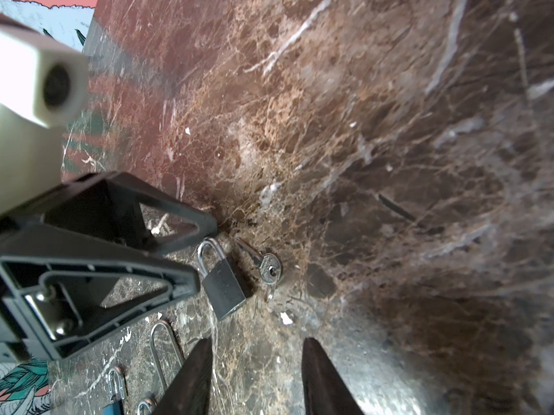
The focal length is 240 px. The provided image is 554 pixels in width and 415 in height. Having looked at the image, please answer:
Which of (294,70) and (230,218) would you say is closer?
(294,70)

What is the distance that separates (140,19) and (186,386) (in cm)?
33.6

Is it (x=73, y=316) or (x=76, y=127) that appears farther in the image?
(x=76, y=127)

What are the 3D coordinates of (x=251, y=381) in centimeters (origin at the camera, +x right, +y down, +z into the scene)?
(-1.6, 10.4, 14.6)

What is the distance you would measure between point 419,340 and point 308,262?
0.05m

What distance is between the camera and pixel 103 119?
1.061 ft

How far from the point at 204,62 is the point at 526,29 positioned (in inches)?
6.96

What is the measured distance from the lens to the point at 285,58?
0.14 meters

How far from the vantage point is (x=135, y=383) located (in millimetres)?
243

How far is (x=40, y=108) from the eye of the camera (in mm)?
94

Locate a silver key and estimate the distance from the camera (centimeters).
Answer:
(268, 268), 14.0 centimeters

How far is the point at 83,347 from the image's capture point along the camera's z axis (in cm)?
10.8

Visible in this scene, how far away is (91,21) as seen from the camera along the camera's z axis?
1.197 feet

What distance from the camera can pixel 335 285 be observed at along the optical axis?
11.8 cm

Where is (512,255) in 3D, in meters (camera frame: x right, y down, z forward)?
(0.076, 0.015, 0.085)

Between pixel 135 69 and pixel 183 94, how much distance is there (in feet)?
0.38

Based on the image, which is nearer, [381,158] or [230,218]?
[381,158]

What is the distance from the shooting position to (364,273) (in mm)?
111
